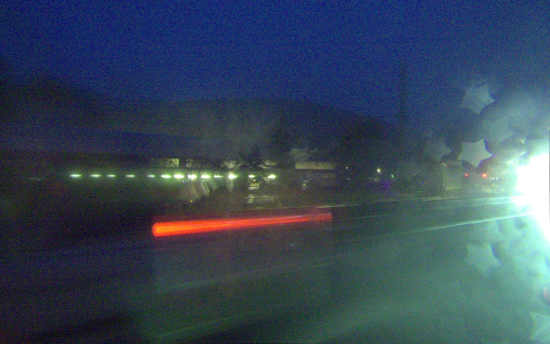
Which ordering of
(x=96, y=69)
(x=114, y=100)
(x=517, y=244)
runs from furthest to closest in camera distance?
(x=517, y=244) > (x=114, y=100) > (x=96, y=69)

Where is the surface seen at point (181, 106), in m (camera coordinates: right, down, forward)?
(-0.69, -0.47, 2.03)

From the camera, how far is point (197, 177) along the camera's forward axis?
2.09 meters

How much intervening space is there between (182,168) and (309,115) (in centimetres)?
122

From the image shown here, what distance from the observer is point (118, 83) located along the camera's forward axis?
5.83 feet

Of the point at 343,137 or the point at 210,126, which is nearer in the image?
the point at 210,126

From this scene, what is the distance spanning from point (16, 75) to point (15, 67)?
4.3 inches

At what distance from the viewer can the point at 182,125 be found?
2065 millimetres

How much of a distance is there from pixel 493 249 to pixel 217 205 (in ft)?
20.5

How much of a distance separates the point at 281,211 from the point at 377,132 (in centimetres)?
6116

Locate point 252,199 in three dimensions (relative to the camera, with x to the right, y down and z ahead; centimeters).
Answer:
(-19, 19, 223)

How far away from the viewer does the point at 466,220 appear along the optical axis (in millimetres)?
10571

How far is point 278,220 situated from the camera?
2.33 metres

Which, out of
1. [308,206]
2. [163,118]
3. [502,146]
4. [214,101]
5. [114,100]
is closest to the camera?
[114,100]

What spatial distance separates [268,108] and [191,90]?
25.9 inches

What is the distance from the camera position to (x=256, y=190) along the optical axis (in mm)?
2249

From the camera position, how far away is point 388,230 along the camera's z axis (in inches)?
319

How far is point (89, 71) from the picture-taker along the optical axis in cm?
172

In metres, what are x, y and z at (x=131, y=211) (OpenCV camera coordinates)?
(-0.92, 0.22, 1.79)

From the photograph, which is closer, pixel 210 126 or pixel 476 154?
pixel 210 126

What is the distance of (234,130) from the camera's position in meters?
2.29

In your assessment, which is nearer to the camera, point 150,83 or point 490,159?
point 150,83

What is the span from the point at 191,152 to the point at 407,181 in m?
41.7
